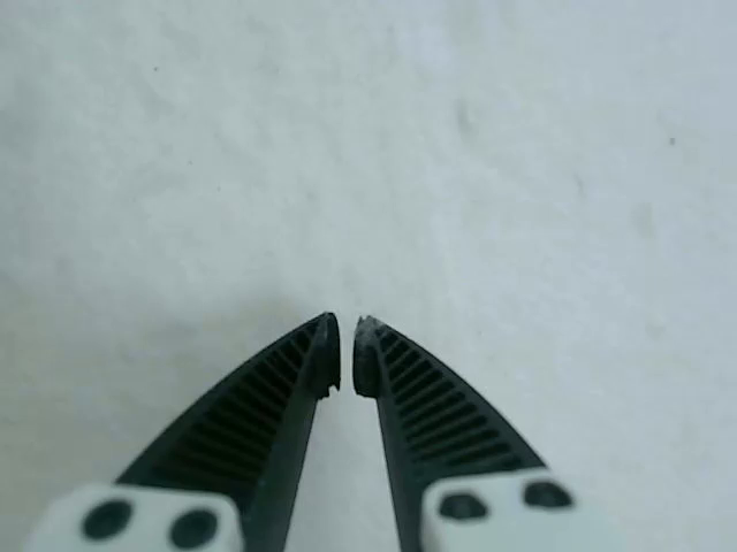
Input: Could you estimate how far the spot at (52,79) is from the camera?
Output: 16.1 centimeters.
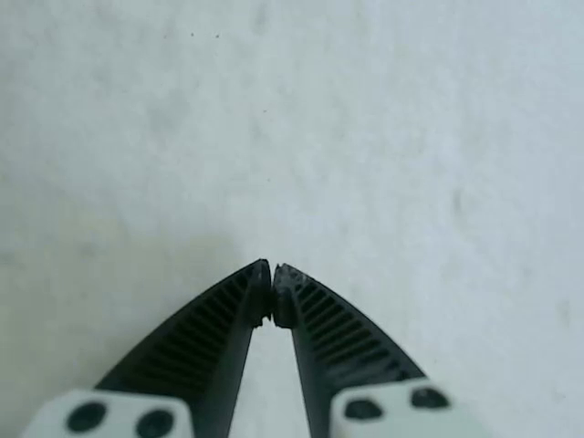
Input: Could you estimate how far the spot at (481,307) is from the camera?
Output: 19.9 centimeters.
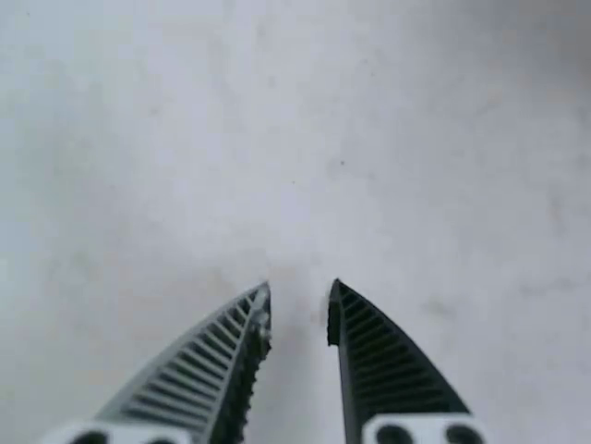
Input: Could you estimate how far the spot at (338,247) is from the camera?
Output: 15.3 centimeters.
